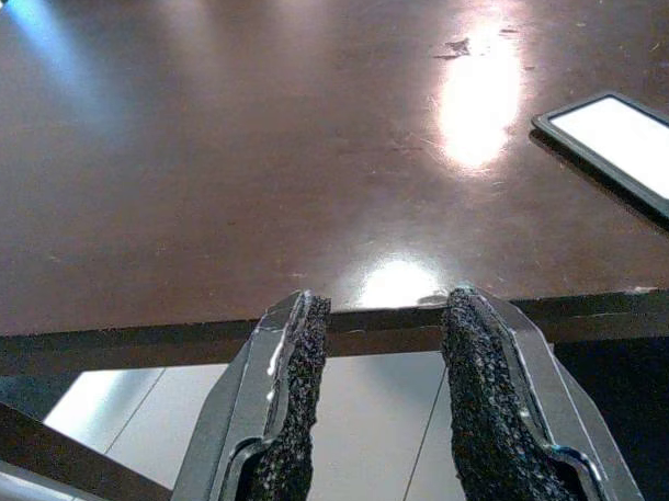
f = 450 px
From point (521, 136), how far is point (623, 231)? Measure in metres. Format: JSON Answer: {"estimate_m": 0.075}
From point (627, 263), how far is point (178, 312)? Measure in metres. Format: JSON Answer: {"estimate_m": 0.181}
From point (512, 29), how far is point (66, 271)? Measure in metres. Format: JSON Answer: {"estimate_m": 0.323}
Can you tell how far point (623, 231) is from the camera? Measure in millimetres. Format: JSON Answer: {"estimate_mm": 184}
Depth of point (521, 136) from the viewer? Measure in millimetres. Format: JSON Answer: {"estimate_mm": 233}
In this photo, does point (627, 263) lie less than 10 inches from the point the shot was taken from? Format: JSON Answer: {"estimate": true}
